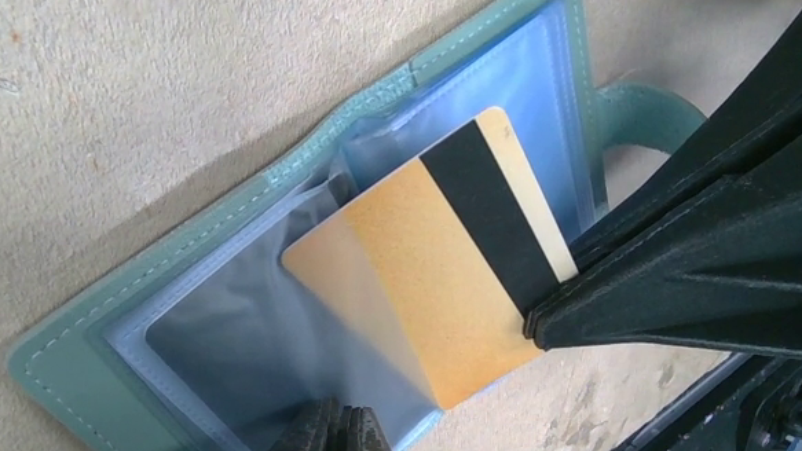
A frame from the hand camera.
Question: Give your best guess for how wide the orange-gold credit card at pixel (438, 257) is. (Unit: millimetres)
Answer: It's about 54 mm across.

